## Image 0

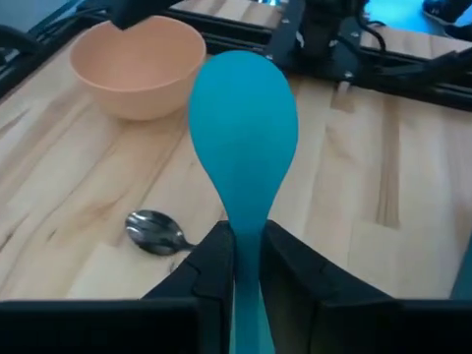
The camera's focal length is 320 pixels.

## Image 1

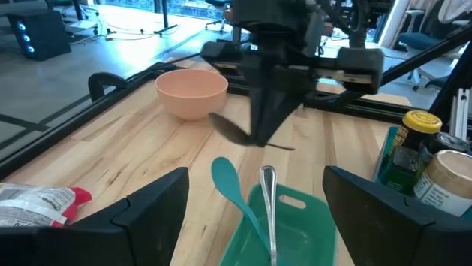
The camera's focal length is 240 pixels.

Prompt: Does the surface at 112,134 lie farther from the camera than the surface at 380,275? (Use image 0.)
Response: Yep

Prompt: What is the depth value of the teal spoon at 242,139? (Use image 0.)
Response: 4.0 in

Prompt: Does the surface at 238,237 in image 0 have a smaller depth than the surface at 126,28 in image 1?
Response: Yep

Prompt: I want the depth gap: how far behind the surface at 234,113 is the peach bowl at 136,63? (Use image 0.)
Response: 12.0 in

